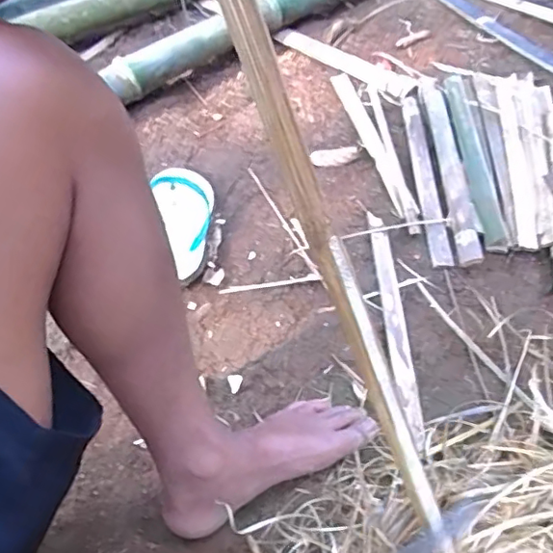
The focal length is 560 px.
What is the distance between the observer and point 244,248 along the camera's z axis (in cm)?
83.4

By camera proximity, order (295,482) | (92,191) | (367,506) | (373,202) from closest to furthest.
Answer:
(92,191) < (367,506) < (295,482) < (373,202)

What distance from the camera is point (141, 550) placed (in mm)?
568

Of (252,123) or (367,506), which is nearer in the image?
(367,506)

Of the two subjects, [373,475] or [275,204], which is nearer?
[373,475]

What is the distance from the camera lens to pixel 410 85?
41.50 inches

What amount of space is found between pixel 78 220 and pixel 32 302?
0.195 feet

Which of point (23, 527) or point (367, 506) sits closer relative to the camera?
point (23, 527)

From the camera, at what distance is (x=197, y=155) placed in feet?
3.22

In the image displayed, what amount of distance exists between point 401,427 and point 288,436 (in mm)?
161

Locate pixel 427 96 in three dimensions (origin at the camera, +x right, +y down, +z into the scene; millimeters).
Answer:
(276, -325, 1023)

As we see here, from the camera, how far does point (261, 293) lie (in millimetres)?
769

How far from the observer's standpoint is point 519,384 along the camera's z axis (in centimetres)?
66.3

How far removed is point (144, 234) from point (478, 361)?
475 millimetres

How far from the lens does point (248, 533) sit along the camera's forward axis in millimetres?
540

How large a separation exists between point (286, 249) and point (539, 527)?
1.592 ft

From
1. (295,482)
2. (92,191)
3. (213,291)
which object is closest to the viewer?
(92,191)

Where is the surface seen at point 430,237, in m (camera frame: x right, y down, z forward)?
(0.226, -0.056, 0.808)

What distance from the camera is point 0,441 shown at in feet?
1.15

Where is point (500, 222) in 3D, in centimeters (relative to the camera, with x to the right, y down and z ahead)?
(33.3, -8.0, 81.3)

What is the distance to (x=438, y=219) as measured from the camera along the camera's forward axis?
0.83m

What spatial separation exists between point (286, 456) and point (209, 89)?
2.655ft

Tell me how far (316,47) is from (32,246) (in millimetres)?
984
